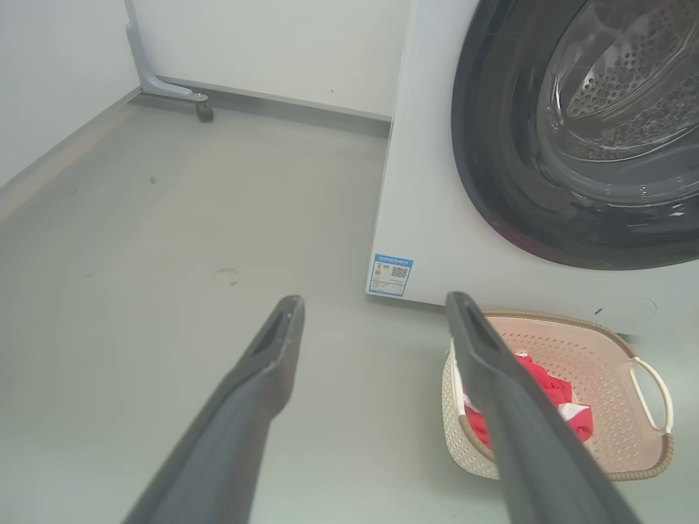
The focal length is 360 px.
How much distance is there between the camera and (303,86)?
108.9 cm

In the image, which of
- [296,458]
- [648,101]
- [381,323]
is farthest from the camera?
[381,323]

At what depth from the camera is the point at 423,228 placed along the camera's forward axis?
0.542 metres

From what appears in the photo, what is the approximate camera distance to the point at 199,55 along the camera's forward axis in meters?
1.078

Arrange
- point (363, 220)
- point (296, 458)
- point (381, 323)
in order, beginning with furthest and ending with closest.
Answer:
point (363, 220)
point (381, 323)
point (296, 458)

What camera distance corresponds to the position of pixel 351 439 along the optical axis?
0.529 meters

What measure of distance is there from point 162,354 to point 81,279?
0.807 feet

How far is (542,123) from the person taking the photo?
1.315 ft

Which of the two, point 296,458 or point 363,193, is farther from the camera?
point 363,193

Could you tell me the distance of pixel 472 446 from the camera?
1.370ft

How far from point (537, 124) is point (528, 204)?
9.8cm

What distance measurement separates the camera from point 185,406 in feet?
1.805

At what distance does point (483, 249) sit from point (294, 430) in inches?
15.93

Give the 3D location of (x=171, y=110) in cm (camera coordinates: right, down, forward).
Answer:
(-55.1, -47.0, 117.0)

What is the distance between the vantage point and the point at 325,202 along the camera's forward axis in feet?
2.987

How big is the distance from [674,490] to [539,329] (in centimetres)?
34.1

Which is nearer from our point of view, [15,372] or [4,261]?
[15,372]

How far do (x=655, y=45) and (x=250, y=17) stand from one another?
952 millimetres

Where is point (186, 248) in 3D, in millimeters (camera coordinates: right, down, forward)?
(-336, -27, 773)

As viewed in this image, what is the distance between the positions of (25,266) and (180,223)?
0.937 ft

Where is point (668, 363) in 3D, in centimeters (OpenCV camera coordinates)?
(65.2, 20.7, 64.8)

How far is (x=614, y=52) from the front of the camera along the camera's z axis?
1.164ft

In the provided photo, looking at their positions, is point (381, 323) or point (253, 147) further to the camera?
point (253, 147)
